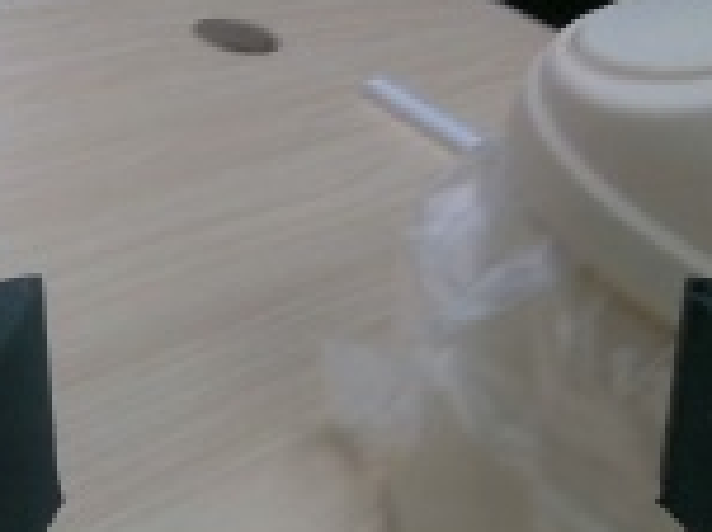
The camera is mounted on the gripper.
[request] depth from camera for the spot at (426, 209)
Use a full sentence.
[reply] The depth of the spot at (426, 209) is 0.266 m.
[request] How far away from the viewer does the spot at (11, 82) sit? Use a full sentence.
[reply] The spot at (11, 82) appears at a camera distance of 0.472 m.
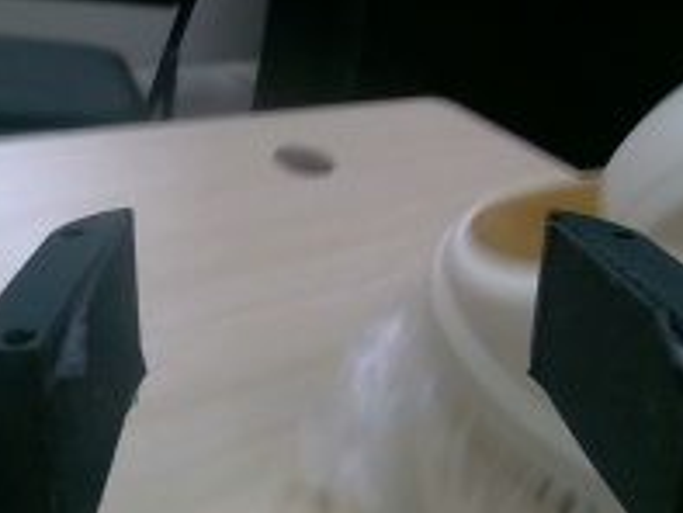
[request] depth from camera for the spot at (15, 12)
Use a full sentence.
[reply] The depth of the spot at (15, 12) is 1.477 m.
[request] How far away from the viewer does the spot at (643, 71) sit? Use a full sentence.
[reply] The spot at (643, 71) appears at a camera distance of 1.380 m.
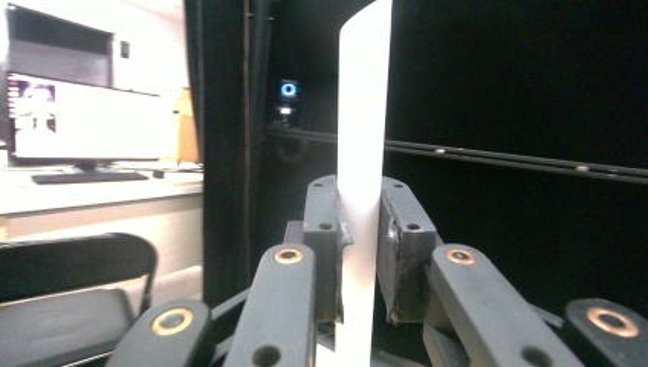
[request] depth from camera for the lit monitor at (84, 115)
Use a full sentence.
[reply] The depth of the lit monitor at (84, 115) is 1.595 m.
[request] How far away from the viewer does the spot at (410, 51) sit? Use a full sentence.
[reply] The spot at (410, 51) appears at a camera distance of 1.264 m.
